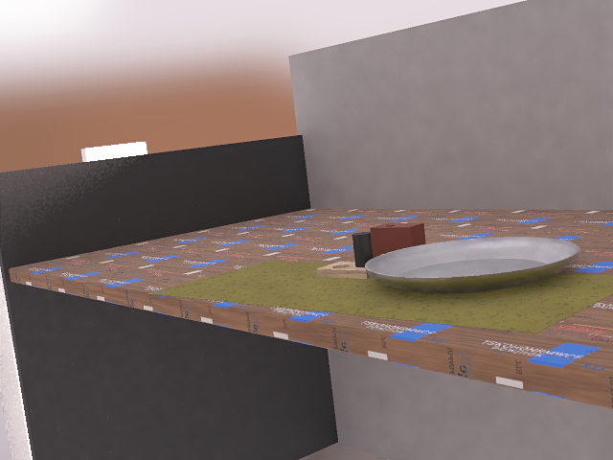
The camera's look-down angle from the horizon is 7 deg.
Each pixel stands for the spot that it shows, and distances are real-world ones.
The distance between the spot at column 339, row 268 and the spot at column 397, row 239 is 14.0 cm.
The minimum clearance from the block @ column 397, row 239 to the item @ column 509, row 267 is 6.1 cm.
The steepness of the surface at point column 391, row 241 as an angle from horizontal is 90 deg.
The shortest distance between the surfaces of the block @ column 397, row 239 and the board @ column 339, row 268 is 8.7 cm.
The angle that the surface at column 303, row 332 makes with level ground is 90 deg.
